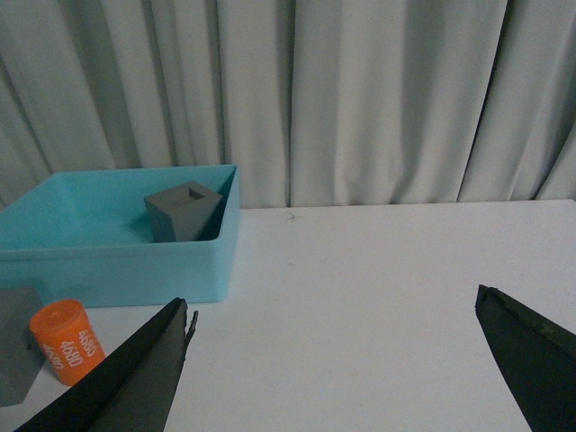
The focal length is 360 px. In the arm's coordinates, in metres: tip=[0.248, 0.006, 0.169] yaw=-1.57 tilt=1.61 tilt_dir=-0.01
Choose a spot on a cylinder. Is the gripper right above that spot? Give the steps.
Cylinder: at (64, 341)
Where the gripper would land: below the image
Offset right in the image ≈ -0.237 m
Offset up in the image ≈ 0.179 m
Image right, in the arm's axes = (cos(yaw), sin(yaw)) = (cos(-1.57), sin(-1.57)) = (0.001, -1.000)
Image up, in the arm's axes = (-sin(yaw), cos(yaw)) = (1.000, 0.001)
Move = offset right × image right + offset up × image up = -0.237 × (0.001, -1.000) + 0.179 × (1.000, 0.001) = (0.179, 0.237) m
New position = tip + move = (0.248, 0.006) + (0.179, 0.237) = (0.427, 0.243) m
Length of the move = √(0.179² + 0.237²) = 0.297 m
Lined up (within 0.02 m)? 0.297 ≥ 0.02, so no
